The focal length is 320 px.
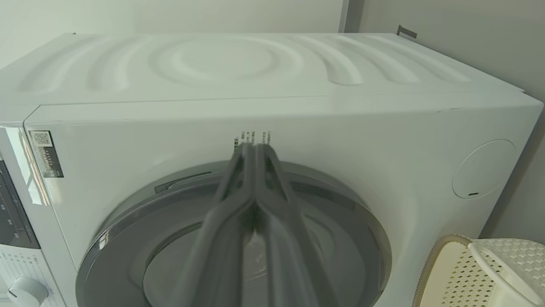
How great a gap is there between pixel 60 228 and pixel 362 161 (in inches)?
15.12

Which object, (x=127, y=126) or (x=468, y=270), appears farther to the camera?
(x=468, y=270)

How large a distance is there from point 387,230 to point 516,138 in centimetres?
20.7

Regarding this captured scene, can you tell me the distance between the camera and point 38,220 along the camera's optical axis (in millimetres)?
365

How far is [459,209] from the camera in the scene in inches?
19.26

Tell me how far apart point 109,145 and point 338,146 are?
260 mm

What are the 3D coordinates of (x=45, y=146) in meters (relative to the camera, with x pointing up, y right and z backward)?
(0.006, -0.243, -0.315)

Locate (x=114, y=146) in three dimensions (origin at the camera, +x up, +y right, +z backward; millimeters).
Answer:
(7, -174, -333)

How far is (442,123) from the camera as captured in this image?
1.314 ft

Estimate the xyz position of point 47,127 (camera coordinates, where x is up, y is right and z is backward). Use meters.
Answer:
(0.026, -0.232, -0.302)

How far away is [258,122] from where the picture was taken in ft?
1.16

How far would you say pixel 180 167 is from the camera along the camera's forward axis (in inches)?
14.24

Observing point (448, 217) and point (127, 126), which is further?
point (448, 217)

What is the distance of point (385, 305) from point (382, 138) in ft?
1.11

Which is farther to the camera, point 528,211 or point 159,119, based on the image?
point 528,211

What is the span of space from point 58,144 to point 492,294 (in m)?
0.63

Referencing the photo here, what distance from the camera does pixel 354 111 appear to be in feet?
1.23

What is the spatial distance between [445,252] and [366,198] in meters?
0.15

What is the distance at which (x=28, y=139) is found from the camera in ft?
1.00

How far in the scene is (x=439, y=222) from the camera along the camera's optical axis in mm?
494

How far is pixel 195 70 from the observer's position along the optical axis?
45.6cm
